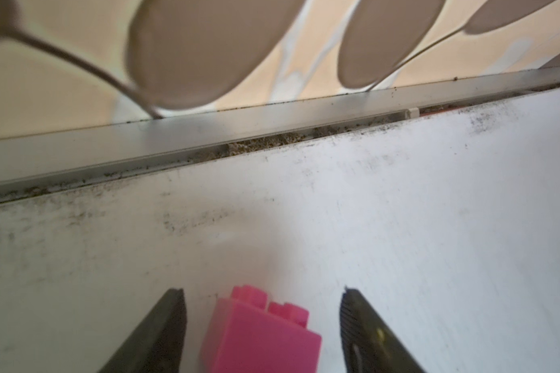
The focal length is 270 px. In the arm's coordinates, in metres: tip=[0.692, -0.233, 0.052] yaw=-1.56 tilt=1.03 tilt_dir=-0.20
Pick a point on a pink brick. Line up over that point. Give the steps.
Pink brick: at (267, 344)
Spot straight below the gripper: (263, 303)
Offset right in the picture ~ -0.001 m
Offset up in the picture ~ -0.011 m
Picture right, in the arm's axes = (cos(yaw), sin(yaw)) = (cos(-1.56), sin(-1.56)) = (0.011, -1.000)
Picture up, in the arm's axes = (-sin(yaw), cos(yaw)) = (1.000, 0.011)
Move = offset right * picture right + offset up * picture up = -0.001 * (0.011, -1.000) + (-0.011) * (1.000, 0.011) = (-0.011, 0.001) m
Target = tip + move = (0.692, -0.233) + (-0.011, 0.001) = (0.681, -0.232) m
Distance to move = sqrt((-0.011)**2 + 0.001**2) = 0.011 m
Lined up before moving (within 0.02 m)? 0.011 < 0.02, so yes
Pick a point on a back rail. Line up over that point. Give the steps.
Back rail: at (171, 148)
Spot straight below the gripper: (263, 303)
Offset right in the picture ~ -0.040 m
Offset up in the picture ~ 0.065 m
Picture right, in the arm's axes = (cos(yaw), sin(yaw)) = (cos(-1.56), sin(-1.56)) = (0.011, -1.000)
Picture up, in the arm's axes = (-sin(yaw), cos(yaw)) = (1.000, 0.011)
Move = offset right * picture right + offset up * picture up = -0.040 * (0.011, -1.000) + 0.065 * (1.000, 0.011) = (0.065, 0.041) m
Target = tip + move = (0.692, -0.233) + (0.065, 0.041) = (0.757, -0.192) m
Distance to move = sqrt(0.065**2 + 0.041**2) = 0.077 m
Lined up before moving (within 0.02 m)? 0.077 >= 0.02, so no
